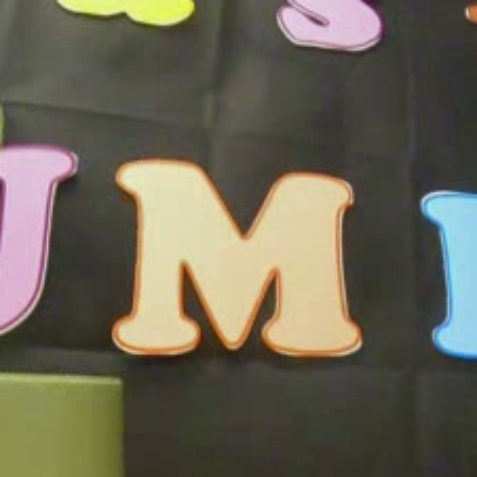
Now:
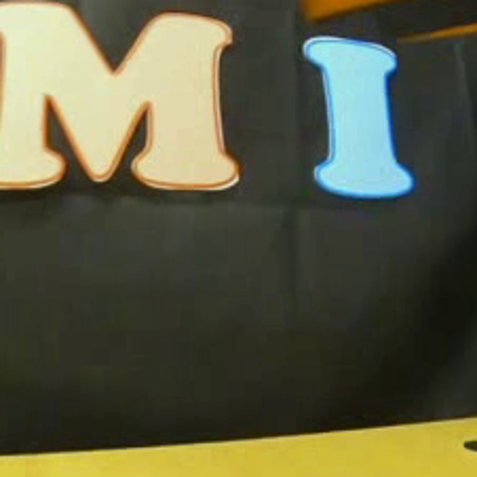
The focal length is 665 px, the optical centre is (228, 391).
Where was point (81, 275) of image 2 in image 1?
[214, 434]
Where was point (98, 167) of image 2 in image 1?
[231, 335]
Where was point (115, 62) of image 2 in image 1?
[244, 226]
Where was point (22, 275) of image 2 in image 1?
[159, 432]
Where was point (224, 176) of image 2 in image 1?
[348, 341]
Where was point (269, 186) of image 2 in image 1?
[390, 349]
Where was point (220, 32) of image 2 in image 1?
[342, 192]
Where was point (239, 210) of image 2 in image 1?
[362, 373]
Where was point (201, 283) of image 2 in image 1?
[327, 442]
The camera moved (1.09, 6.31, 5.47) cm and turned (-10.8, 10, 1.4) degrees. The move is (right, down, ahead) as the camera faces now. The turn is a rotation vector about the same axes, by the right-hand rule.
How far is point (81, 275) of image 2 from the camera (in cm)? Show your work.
Same point in image 1: (214, 434)
Lens distortion: too large to triangulate
Depth ≈ 76.9 cm
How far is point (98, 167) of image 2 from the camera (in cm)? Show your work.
Same point in image 1: (231, 335)
Lens distortion: too large to triangulate
Depth ≈ 75.6 cm
